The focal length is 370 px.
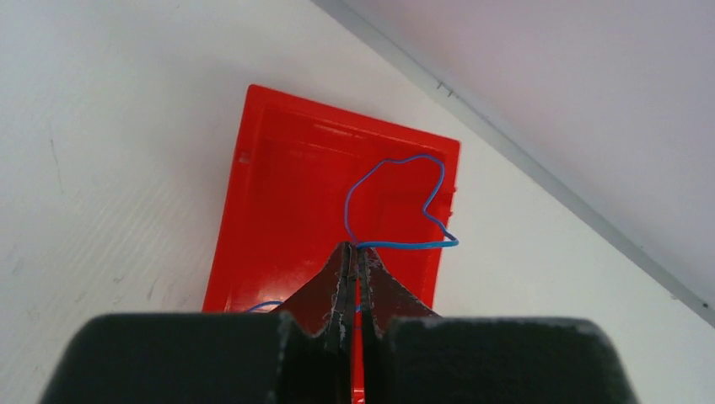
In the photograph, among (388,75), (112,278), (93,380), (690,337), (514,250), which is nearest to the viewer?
(93,380)

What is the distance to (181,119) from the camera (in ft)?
0.813

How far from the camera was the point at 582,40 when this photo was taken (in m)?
0.225

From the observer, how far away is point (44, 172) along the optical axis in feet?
0.736

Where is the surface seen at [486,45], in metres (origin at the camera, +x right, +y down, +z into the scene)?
(0.094, -0.121, 0.263)

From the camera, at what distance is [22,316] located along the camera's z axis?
0.221 metres

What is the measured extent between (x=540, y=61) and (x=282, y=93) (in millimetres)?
186

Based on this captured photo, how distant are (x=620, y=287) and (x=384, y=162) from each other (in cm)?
29.8

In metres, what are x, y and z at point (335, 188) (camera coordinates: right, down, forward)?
(-0.018, -0.016, 0.275)

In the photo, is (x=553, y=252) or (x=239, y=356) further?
(x=553, y=252)

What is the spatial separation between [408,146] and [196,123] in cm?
14.9

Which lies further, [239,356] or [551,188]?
[551,188]

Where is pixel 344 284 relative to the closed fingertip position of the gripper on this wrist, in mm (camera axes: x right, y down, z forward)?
(-2, 2, -54)

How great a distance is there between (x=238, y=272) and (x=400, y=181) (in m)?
0.130

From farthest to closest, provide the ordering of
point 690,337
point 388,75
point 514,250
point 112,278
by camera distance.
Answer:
point 690,337
point 514,250
point 388,75
point 112,278

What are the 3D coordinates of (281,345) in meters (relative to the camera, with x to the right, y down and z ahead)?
(-0.007, 0.012, 0.032)

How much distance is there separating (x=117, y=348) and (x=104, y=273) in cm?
25.1

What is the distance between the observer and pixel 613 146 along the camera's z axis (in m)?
0.286

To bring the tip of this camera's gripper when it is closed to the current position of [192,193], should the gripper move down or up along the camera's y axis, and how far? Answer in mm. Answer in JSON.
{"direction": "up", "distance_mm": 30}

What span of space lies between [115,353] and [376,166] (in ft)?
0.841

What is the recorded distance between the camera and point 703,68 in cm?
20.4

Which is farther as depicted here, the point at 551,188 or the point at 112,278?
the point at 551,188

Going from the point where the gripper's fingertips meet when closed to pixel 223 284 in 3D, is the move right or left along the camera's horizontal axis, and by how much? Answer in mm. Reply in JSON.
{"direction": "left", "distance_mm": 67}

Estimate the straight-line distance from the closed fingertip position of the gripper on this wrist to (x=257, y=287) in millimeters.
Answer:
131

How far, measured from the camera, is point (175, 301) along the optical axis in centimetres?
24.6

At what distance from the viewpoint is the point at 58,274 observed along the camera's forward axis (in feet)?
0.743

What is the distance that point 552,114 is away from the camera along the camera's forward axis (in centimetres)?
28.9
